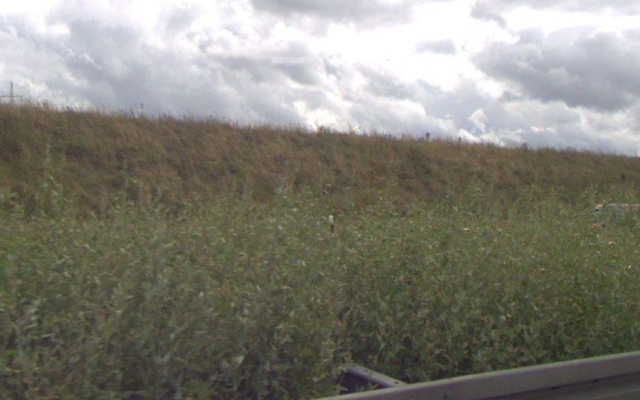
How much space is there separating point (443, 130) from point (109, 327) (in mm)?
41066

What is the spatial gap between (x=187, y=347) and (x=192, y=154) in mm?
27001

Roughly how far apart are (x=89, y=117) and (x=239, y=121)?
305 inches

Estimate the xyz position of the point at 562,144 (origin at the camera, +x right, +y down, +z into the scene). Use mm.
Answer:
(14676, -3304, 49072)

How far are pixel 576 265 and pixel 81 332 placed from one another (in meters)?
2.85

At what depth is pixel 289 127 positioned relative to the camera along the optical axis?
3472cm

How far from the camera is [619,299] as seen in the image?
4.31 metres

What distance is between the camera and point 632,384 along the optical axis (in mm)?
4264

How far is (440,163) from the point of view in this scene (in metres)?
38.7

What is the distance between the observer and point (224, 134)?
1243 inches

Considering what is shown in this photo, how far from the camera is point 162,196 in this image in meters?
25.4

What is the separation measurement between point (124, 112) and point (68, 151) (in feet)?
17.0

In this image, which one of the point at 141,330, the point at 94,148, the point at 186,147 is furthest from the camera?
the point at 186,147

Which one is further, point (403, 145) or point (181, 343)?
point (403, 145)

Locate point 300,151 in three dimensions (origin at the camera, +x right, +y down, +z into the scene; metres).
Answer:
(-0.98, -2.08, 33.21)

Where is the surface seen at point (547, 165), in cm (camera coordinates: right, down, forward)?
(1283, -191, 4533)

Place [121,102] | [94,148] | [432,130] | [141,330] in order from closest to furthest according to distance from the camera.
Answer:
[141,330], [94,148], [121,102], [432,130]

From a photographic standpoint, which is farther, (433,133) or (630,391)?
(433,133)

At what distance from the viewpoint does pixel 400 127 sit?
40.9 m

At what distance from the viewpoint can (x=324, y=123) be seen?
37.8 metres

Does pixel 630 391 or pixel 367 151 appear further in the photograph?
pixel 367 151

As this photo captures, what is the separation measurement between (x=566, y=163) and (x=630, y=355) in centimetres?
4556

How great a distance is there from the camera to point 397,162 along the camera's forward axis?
36.7 metres
